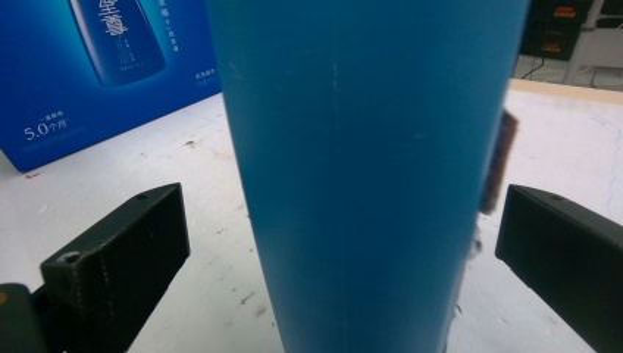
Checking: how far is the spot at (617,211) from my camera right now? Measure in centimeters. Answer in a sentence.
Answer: The depth of the spot at (617,211) is 17.6 cm.
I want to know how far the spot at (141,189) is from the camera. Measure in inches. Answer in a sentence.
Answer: The distance between the lens and the spot at (141,189) is 9.6 in.
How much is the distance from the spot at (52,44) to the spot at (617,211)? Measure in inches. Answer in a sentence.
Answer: The actual distance between the spot at (52,44) and the spot at (617,211) is close to 16.4 in.
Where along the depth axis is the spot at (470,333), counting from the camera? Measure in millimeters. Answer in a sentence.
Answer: The distance between the lens and the spot at (470,333) is 132 mm.
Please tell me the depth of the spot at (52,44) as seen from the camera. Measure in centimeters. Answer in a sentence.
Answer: The estimated depth of the spot at (52,44) from the camera is 26.5 cm.
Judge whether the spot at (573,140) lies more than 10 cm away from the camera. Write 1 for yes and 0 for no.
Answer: 1
